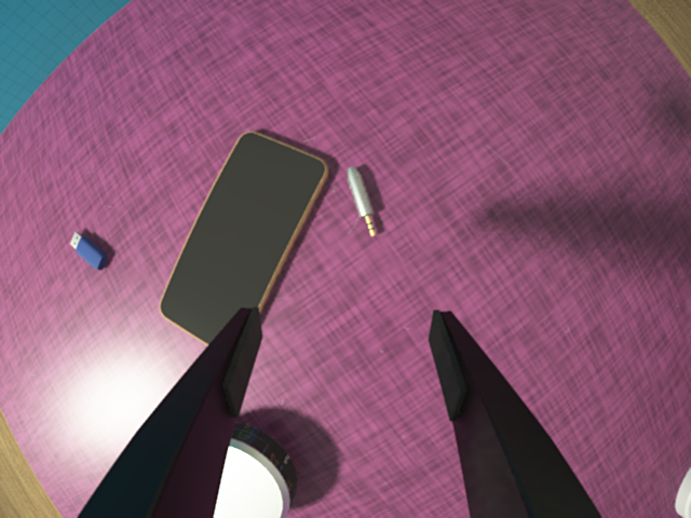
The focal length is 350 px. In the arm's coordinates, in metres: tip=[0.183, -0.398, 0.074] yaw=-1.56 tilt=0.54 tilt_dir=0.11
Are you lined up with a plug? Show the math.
Plug: at (361, 196)
Going straight down, the gripper lands at: (355, 306)
Error right in the picture ≈ 0.003 m
Error up in the picture ≈ 0.070 m
Picture right, in the arm's axes = (cos(yaw), sin(yaw)) = (cos(-1.56), sin(-1.56)) = (0.011, -1.000)
Picture up, in the arm's axes = (-sin(yaw), cos(yaw)) = (1.000, 0.011)
Move = error right × picture right + error up × picture up = 0.003 × (0.011, -1.000) + 0.070 × (1.000, 0.011) = (0.070, -0.002) m
Goal = tip + move = (0.183, -0.398) + (0.070, -0.002) = (0.253, -0.400) m
Length of the move = √(0.070² + (-0.002)²) = 0.070 m
Lined up (within 0.02 m)? 0.070 ≥ 0.02, so no
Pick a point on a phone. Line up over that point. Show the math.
Phone: at (242, 234)
Going straight down, the gripper lands at: (355, 306)
Error right in the picture ≈ -0.076 m
Error up in the picture ≈ 0.046 m
Picture right, in the arm's axes = (cos(yaw), sin(yaw)) = (cos(-1.56), sin(-1.56)) = (0.011, -1.000)
Picture up, in the arm's axes = (-sin(yaw), cos(yaw)) = (1.000, 0.011)
Move = error right × picture right + error up × picture up = -0.076 × (0.011, -1.000) + 0.046 × (1.000, 0.011) = (0.045, 0.077) m
Goal = tip + move = (0.183, -0.398) + (0.045, 0.077) = (0.228, -0.321) m
Length of the move = √(0.045² + 0.077²) = 0.089 m
Lined up before the move (within 0.02 m)? 0.089 ≥ 0.02, so no
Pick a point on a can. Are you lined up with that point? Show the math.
Can: at (256, 477)
Going straight down, the gripper lands at: (355, 306)
Error right in the picture ≈ -0.058 m
Error up in the picture ≈ -0.110 m
Picture right, in the arm's axes = (cos(yaw), sin(yaw)) = (cos(-1.56), sin(-1.56)) = (0.011, -1.000)
Picture up, in the arm's axes = (-sin(yaw), cos(yaw)) = (1.000, 0.011)
Move = error right × picture right + error up × picture up = -0.058 × (0.011, -1.000) + (-0.110) × (1.000, 0.011) = (-0.111, 0.057) m
Goal = tip + move = (0.183, -0.398) + (-0.111, 0.057) = (0.072, -0.341) m
Length of the move = √((-0.111)² + 0.057²) = 0.125 m
Lined up (within 0.02 m)? 0.125 ≥ 0.02, so no
